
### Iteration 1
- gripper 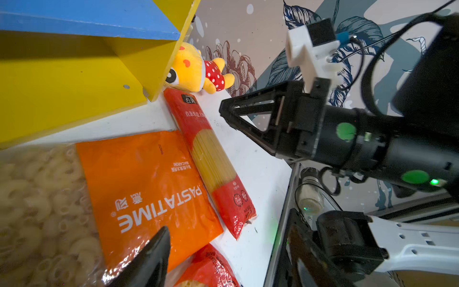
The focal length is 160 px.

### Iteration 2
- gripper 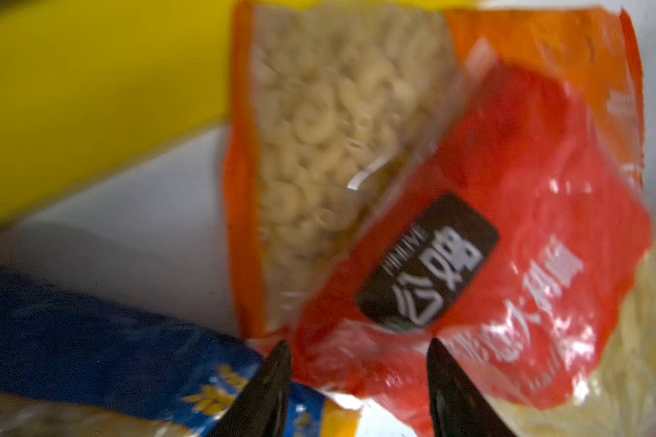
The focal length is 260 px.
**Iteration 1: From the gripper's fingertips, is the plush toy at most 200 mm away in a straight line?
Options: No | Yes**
No

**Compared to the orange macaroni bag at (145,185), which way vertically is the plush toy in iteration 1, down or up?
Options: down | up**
up

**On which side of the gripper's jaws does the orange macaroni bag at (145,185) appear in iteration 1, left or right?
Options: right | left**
left

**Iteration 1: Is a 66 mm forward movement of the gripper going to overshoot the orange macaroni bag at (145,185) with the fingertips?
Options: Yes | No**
No

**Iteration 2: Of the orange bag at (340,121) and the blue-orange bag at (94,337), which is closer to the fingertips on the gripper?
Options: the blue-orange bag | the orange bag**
the orange bag

